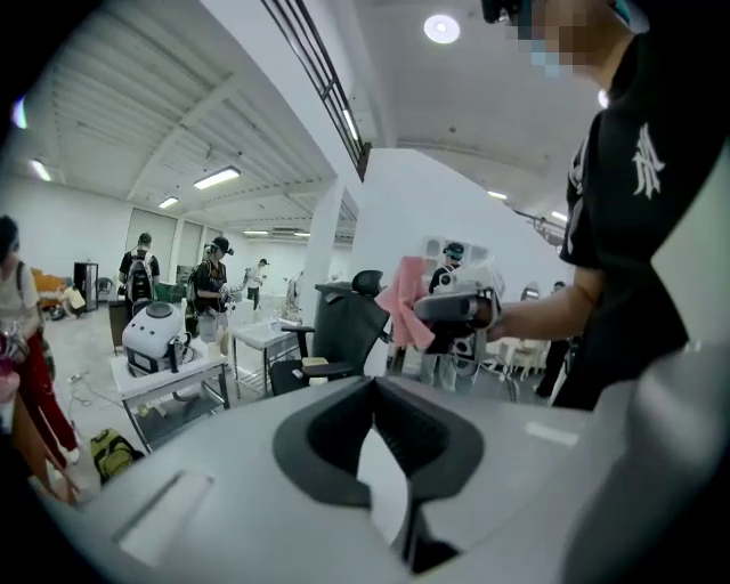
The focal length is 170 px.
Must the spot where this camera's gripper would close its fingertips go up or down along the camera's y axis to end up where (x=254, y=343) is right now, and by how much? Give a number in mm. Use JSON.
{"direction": "down", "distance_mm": 405}

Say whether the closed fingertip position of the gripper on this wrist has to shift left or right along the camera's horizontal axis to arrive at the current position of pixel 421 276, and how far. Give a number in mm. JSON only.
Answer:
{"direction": "right", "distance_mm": 49}

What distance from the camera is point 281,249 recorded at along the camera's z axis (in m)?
5.842

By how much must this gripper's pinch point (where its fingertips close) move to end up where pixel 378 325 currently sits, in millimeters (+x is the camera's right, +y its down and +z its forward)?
(46, 149, 966)

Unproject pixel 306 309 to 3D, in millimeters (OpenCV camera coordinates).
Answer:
(-799, 204, 2101)

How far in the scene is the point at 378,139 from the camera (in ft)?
13.525

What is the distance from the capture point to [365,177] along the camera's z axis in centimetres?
301.7

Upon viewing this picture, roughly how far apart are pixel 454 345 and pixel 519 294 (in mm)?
3429

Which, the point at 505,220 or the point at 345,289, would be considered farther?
the point at 505,220

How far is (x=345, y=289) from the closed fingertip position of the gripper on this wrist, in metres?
1.345

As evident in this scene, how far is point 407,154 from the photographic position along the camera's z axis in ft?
9.369

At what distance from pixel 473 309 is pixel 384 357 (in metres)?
1.520

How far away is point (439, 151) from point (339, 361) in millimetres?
6960

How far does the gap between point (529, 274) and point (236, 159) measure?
532.3 centimetres

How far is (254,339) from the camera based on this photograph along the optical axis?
1.376m

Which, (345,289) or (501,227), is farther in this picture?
(501,227)

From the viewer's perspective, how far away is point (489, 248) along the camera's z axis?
258.7 centimetres

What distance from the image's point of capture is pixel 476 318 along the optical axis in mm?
217

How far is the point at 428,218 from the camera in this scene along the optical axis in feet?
9.050

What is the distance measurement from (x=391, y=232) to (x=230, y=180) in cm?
335.0

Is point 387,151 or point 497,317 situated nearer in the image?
point 497,317

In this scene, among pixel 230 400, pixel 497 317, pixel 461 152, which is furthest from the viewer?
pixel 461 152

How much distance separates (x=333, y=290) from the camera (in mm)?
1499

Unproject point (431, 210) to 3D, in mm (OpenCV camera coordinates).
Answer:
(1087, -1458, 2754)

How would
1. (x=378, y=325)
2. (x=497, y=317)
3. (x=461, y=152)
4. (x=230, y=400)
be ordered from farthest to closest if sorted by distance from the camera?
(x=461, y=152)
(x=230, y=400)
(x=378, y=325)
(x=497, y=317)

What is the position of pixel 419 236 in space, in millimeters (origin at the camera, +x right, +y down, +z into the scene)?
(838, -964, 2775)

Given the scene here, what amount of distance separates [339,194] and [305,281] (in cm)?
131.1
